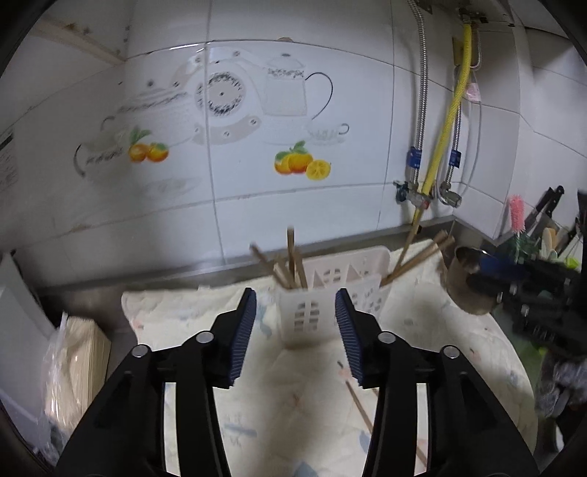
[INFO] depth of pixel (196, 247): 36.1 centimeters
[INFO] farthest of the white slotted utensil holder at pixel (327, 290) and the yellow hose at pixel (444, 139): the yellow hose
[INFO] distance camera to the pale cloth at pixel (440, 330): 36.1 centimeters
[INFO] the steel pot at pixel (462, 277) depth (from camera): 38.9 centimeters
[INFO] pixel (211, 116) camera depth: 27.1 centimeters
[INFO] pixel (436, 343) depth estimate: 33.6 centimeters
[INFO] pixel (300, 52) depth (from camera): 26.0 centimeters
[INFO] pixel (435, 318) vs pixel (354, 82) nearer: pixel (354, 82)
